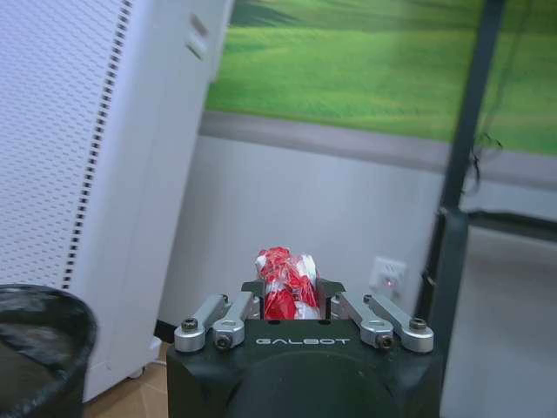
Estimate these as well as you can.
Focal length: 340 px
Tell me the distance between the camera and the surface at (220,227). (in m)

1.074

From the camera, how far is the surface at (96,222) (m)?

0.590

Say how far the surface at (31,302) is from the surface at (291,191). (in m)

0.706

Quick one: depth of the surface at (277,199) (m)?

1.023

